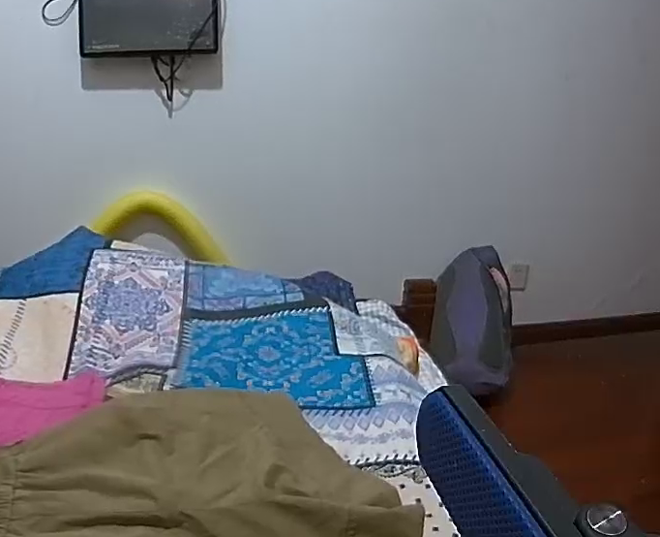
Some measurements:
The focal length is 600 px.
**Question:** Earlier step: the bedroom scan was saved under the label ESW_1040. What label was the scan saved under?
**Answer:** The scan was saved under the label ESW_1040.

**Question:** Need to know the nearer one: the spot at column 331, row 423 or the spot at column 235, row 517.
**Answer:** The spot at column 235, row 517.

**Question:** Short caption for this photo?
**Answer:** Clothes on a patchwork-covered bed

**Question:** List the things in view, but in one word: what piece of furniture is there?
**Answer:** Bed

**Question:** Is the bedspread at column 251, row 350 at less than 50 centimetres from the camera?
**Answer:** No.

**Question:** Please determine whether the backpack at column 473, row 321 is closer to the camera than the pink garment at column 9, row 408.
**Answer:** No.

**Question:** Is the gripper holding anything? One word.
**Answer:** No

